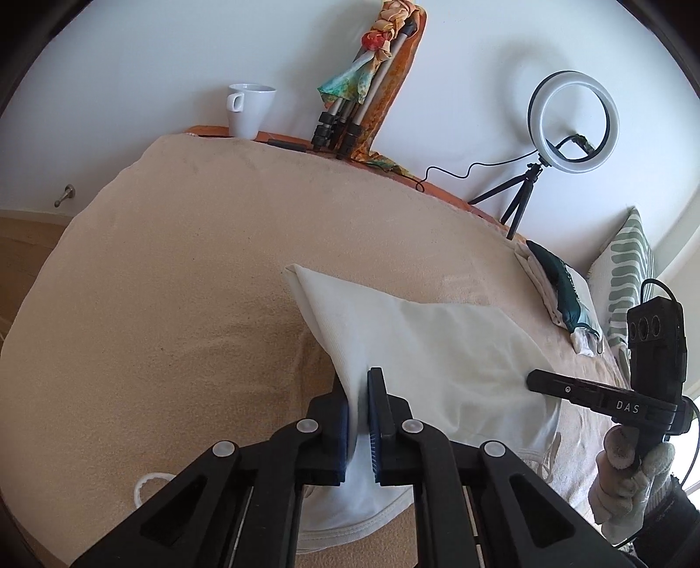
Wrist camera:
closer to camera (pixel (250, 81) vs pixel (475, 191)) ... pixel (250, 81)
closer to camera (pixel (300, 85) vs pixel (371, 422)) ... pixel (371, 422)
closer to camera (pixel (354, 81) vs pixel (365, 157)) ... pixel (354, 81)
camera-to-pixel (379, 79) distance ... 32cm
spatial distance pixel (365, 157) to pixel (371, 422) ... 48cm
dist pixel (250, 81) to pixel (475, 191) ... 54cm
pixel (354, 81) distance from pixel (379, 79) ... 4cm
